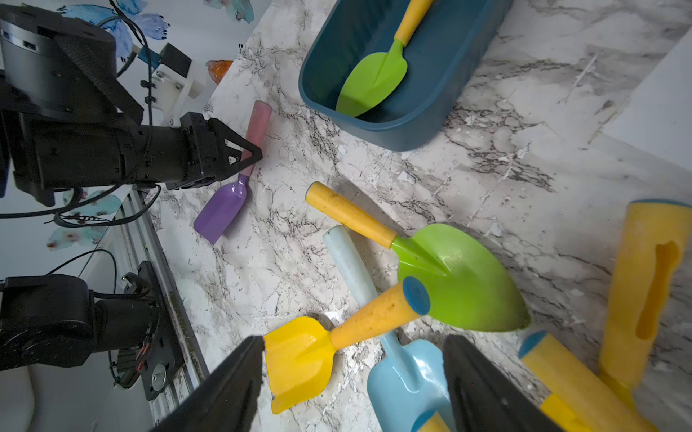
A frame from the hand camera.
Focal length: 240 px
> How far apart are the jaw tips and the purple shovel seen at (217,215)?
Options: 0.156m | 0.316m
0.316m
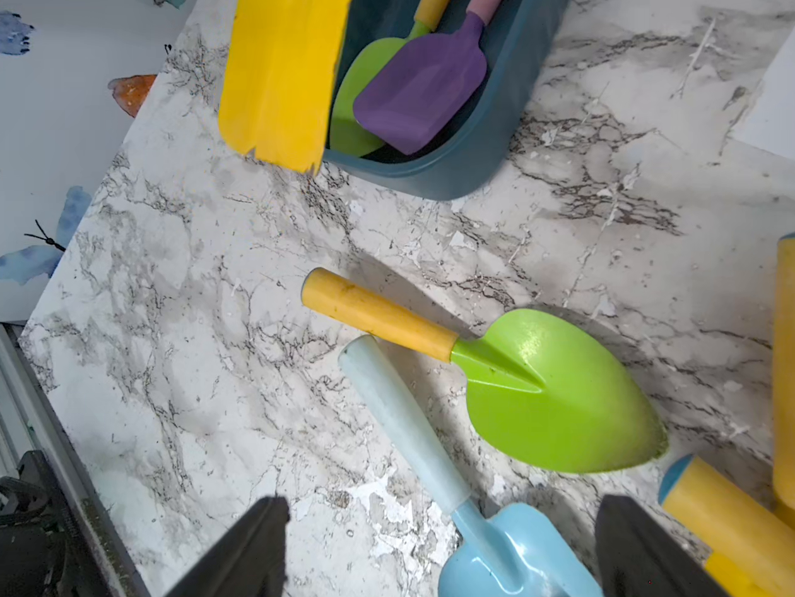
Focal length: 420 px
> How far apart are the jaw tips and the purple shovel seen at (435,72)?
Options: 0.248m | 0.123m | 0.061m | 0.030m
0.248m
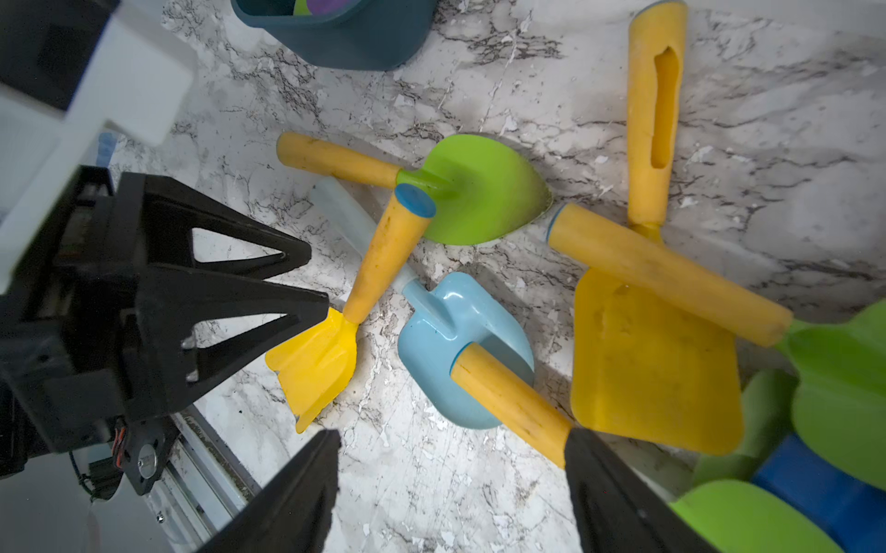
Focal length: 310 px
> How far apart are the jaw tips and the shovel seen at (487,191)?
Options: 0.155m | 0.072m | 0.330m | 0.703m
0.155m
